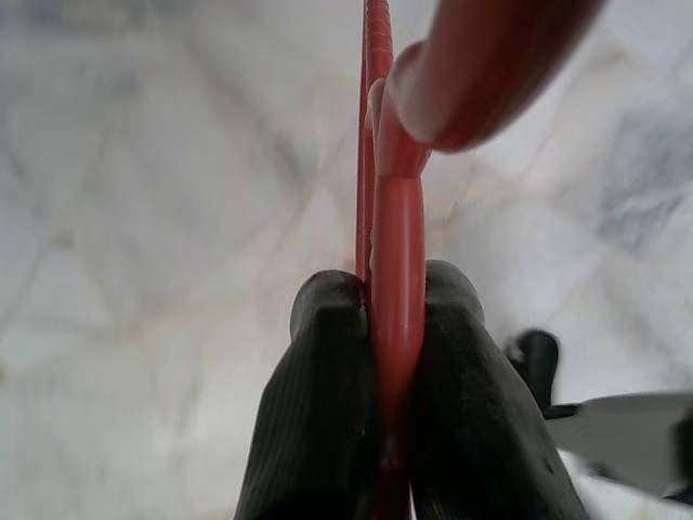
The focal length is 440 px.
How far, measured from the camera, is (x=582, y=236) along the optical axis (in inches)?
25.27

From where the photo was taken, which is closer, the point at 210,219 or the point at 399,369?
the point at 399,369

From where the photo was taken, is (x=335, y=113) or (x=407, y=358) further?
(x=335, y=113)

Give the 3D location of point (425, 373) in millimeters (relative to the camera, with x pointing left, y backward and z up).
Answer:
(-11, -63, -16)

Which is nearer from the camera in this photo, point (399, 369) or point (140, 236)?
point (399, 369)

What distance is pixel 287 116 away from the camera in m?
0.65

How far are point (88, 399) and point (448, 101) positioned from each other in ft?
2.40

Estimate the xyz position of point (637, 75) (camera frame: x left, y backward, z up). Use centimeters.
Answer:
(-42.0, -64.6, 27.3)

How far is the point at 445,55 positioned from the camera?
0.07 meters

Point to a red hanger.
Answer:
(395, 250)

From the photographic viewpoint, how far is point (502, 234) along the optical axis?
0.64m

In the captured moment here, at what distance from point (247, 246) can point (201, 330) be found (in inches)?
5.44

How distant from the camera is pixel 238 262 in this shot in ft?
2.09

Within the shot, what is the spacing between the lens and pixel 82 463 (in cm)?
64.7

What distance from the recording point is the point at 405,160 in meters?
0.07

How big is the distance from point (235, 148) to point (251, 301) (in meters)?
0.22

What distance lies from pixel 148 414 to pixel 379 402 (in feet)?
2.23

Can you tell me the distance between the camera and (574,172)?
64.2cm
